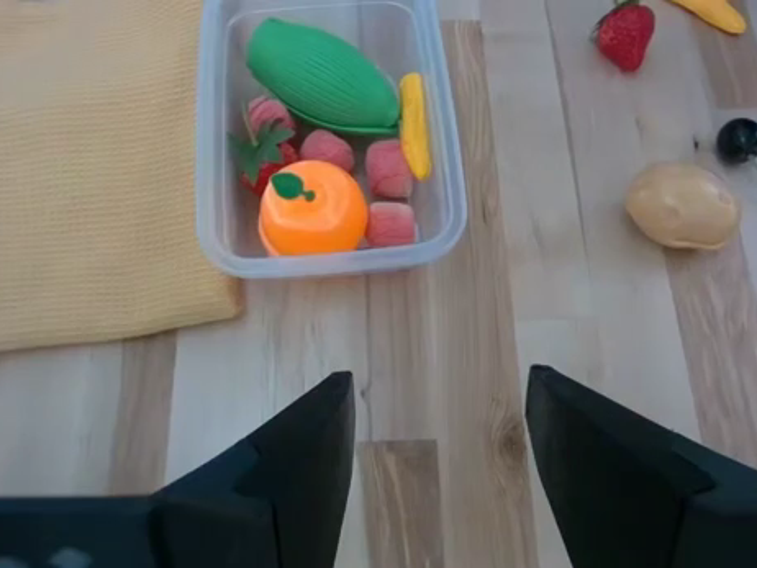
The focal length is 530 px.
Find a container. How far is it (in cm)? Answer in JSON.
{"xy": [389, 27], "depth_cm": 33.6}
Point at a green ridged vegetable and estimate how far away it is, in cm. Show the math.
Pixel: (312, 67)
Endpoints: (250, 42), (396, 116)
Apparent size = √((396 − 250)² + (116 − 42)²) = 164 px
Actual size ≈ 8.6 cm
Depth = focal length × actual size / apparent size = 530 × 8.6 / 164 = 27.8 cm
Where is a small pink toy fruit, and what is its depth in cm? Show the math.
Pixel: (389, 171)
Endpoints: (389, 139), (389, 197)
Apparent size = 197 − 139 = 58 px
Actual size ≈ 3.1 cm
Depth = focal length × actual size / apparent size = 530 × 3.1 / 58 = 28.3 cm
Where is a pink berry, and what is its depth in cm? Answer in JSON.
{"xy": [392, 220], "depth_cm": 27.1}
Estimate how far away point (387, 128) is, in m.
0.289
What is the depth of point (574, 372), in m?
0.271
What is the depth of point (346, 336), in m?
0.276
